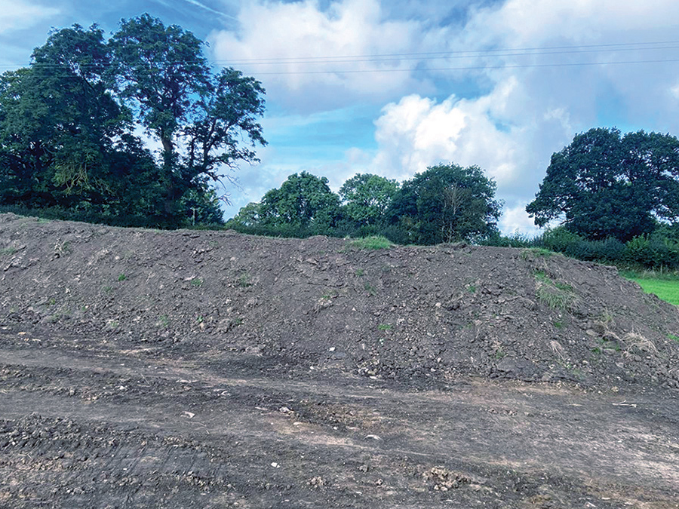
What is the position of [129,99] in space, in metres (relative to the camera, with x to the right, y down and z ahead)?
(-11.88, -8.85, 30.47)

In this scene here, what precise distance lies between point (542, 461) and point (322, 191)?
39.9 meters

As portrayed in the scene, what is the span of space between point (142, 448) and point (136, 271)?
7.35m

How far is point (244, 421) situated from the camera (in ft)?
17.2

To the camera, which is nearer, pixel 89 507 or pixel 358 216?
pixel 89 507

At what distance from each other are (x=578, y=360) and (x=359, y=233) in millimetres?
25175

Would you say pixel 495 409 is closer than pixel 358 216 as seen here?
Yes

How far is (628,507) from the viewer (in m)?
3.69

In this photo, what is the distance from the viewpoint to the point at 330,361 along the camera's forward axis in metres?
7.92

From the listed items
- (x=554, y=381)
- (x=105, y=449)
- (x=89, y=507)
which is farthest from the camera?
(x=554, y=381)

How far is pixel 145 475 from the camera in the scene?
4069mm

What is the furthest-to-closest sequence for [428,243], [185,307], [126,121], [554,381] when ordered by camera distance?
1. [428,243]
2. [126,121]
3. [185,307]
4. [554,381]

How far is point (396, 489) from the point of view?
388cm

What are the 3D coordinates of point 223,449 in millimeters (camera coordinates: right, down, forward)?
(-987, 1680, 4545)

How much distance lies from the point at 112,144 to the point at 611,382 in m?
29.6

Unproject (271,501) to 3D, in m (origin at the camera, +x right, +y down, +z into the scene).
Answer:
(-0.47, 1.74, 3.69)

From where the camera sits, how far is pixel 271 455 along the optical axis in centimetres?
444

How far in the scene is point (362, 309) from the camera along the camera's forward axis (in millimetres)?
9215

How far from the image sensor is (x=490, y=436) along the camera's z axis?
5.03m

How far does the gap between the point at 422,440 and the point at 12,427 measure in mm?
3799

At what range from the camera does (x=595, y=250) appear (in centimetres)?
3492

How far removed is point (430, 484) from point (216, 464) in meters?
1.72

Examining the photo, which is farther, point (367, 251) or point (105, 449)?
point (367, 251)
